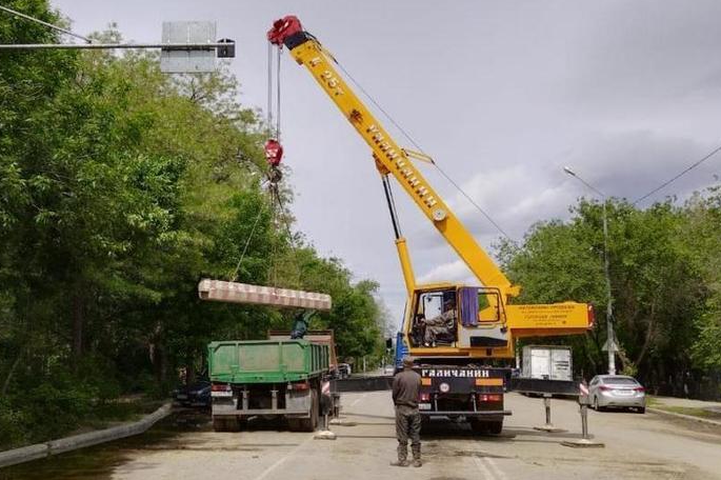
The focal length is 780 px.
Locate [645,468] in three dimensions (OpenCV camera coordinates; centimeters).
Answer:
(463, 375, 1298)

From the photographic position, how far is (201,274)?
2669 centimetres

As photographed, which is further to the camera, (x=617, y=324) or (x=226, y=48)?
(x=617, y=324)

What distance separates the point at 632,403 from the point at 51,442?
22161mm

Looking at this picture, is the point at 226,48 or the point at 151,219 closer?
the point at 226,48

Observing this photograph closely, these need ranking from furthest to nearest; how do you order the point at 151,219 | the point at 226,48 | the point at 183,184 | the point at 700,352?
the point at 700,352 > the point at 183,184 > the point at 151,219 > the point at 226,48

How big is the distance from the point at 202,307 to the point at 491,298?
1358 centimetres

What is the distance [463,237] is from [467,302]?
8.08ft

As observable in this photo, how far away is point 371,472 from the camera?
12.1m

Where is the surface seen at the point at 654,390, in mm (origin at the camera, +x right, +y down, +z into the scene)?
(19277, 9954, 52756)

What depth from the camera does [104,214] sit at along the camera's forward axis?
51.4ft

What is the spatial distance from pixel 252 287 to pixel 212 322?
9.56 metres

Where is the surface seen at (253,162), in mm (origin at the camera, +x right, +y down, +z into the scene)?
(-5424, -3857, 39242)

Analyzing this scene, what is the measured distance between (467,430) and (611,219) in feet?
89.1

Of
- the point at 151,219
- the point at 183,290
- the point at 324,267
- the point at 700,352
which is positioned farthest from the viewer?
the point at 324,267

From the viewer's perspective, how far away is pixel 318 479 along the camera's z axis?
11.3m

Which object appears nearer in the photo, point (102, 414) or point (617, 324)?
point (102, 414)

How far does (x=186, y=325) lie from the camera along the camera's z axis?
2880 centimetres

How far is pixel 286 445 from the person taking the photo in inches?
633

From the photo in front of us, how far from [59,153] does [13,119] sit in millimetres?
997

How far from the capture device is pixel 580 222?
149ft

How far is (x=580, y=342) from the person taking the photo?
51.4 meters

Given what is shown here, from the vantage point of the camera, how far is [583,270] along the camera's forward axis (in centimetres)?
4292
